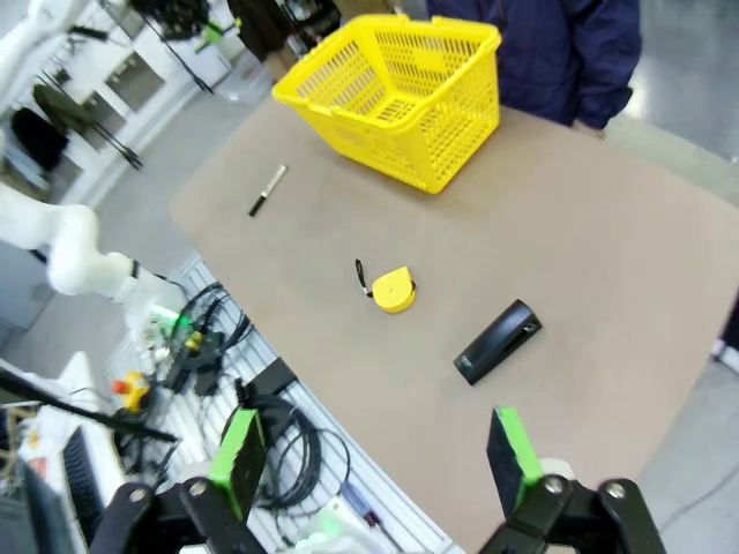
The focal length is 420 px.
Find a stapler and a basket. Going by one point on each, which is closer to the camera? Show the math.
Stapler: pixel (516, 323), depth ≈ 46.7 cm
Basket: pixel (398, 91), depth ≈ 82.5 cm
Comparison: 46.7 < 82.5
Answer: stapler
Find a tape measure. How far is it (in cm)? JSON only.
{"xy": [394, 291], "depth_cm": 59.2}
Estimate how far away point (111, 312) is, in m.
2.63
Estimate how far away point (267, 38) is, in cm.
201.0
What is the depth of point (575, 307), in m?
0.49
